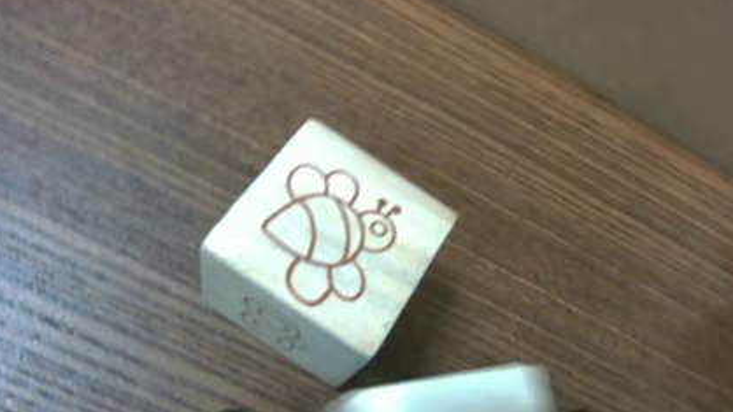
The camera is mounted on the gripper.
Tell me how far into the scene the point at (79, 379) sits, measured from the camera.
A) 209 mm B) 102 mm C) 49 mm D) 24 mm
B
Estimate how far from the lens the point at (586, 167) is.
A) 149 mm B) 82 mm C) 492 mm D) 271 mm
A
Give me the difference in range between the point at (544, 37) and the point at (393, 290), the first being farther.
A) 74 mm B) 145 mm C) 38 mm
A
Tell me how far into the scene the point at (530, 325) sits, measured from the camera.
A) 377 mm B) 655 mm C) 125 mm D) 217 mm
C
